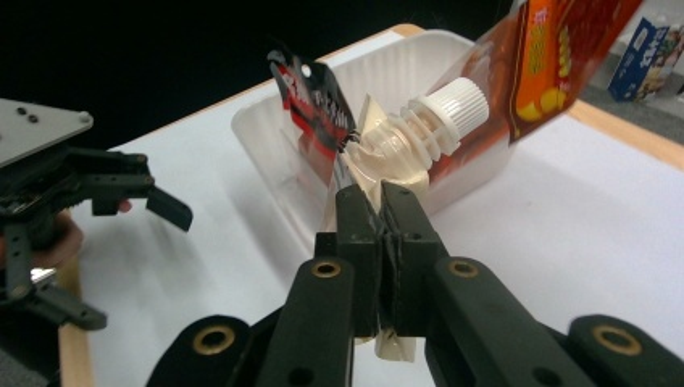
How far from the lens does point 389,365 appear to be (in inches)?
9.52

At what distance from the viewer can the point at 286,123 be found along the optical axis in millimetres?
332

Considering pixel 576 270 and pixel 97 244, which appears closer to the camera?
pixel 576 270

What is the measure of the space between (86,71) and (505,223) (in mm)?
1223

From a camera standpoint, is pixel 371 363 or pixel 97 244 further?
pixel 97 244

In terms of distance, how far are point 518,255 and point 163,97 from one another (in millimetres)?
1266

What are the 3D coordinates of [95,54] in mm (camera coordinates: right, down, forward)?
(-720, -408, 1020)

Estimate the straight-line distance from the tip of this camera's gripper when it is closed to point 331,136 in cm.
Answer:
13.5

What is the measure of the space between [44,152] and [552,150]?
42.7 cm

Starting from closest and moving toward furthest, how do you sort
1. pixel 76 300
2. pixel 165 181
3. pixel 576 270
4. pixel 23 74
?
pixel 76 300 < pixel 576 270 < pixel 165 181 < pixel 23 74

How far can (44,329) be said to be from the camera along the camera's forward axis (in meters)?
0.428

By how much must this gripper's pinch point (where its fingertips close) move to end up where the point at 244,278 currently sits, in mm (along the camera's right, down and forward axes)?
(-92, 66, 187)

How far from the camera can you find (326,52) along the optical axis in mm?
1500

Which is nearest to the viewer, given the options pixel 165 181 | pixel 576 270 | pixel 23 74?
pixel 576 270

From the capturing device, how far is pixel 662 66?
1.228 m

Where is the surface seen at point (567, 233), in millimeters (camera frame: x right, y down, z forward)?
(188, 33, 290)

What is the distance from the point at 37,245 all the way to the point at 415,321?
283 millimetres

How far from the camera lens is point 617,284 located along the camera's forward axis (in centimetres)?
25.8

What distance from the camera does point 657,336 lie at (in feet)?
0.765

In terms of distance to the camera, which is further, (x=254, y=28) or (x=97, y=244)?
(x=254, y=28)

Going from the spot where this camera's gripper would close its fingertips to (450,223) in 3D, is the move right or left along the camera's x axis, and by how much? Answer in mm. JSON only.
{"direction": "right", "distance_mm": 88}

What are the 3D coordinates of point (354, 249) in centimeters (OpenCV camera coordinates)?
(0.3, 1.2, 7.8)

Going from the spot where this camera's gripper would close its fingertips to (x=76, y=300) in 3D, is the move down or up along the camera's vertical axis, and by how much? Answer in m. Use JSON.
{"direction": "down", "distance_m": 0.059}

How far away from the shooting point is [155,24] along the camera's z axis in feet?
3.484

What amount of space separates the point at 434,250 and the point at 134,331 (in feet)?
0.965

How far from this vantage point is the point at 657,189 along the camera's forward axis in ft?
1.003

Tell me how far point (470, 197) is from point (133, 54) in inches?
45.54
